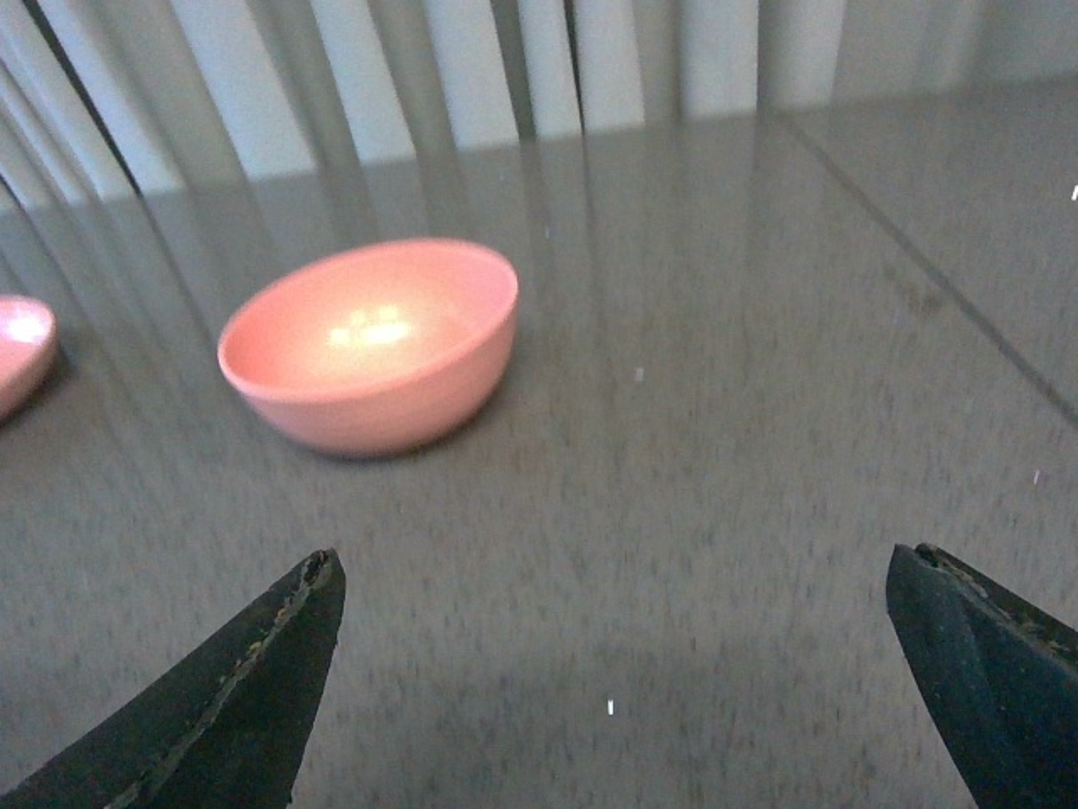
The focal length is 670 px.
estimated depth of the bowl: 36.7 centimetres
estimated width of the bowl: 11.7 centimetres
